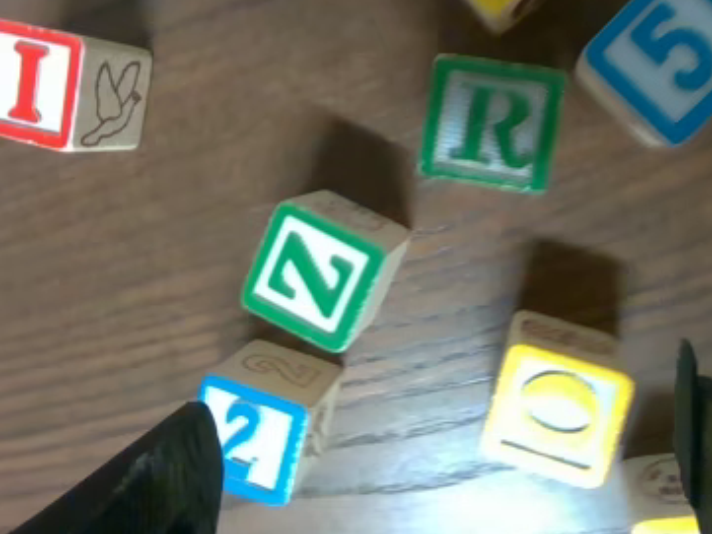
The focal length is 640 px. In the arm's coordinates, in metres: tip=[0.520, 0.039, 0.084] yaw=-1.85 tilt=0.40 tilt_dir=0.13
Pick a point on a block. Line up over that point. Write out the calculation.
Block: at (681, 50)
Going straight down, the gripper lands at: (483, 320)
Error right in the image ≈ 0.045 m
Error up in the image ≈ 0.068 m
Image right, in the arm's axes = (cos(yaw), sin(yaw)) = (cos(-1.85), sin(-1.85)) = (-0.276, -0.961)
Image up, in the arm's axes = (-sin(yaw), cos(yaw)) = (0.961, -0.276)
Move = error right · image right + error up · image up = 0.045 · (-0.276, -0.961) + 0.068 · (0.961, -0.276) = (0.053, -0.062) m
New position = tip + move = (0.520, 0.039) + (0.053, -0.062) = (0.573, -0.023) m
Length of the move = √(0.053² + (-0.062)²) = 0.082 m
Lined up before moving (within 0.02 m)? 0.082 ≥ 0.02, so no
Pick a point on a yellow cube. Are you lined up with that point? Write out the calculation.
Yellow cube: at (563, 395)
Going straight down, the gripper lands at: (483, 320)
Error right in the image ≈ 0.022 m
Error up in the image ≈ -0.010 m
Image right, in the arm's axes = (cos(yaw), sin(yaw)) = (cos(-1.85), sin(-1.85)) = (-0.276, -0.961)
Image up, in the arm's axes = (-sin(yaw), cos(yaw)) = (0.961, -0.276)
Move = error right · image right + error up · image up = 0.022 · (-0.276, -0.961) + (-0.010) · (0.961, -0.276) = (-0.016, -0.018) m
New position = tip + move = (0.520, 0.039) + (-0.016, -0.018) = (0.504, 0.021) m
Length of the move = √((-0.016)² + (-0.018)²) = 0.024 m
Lined up (within 0.02 m)? 0.024 ≥ 0.02, so no
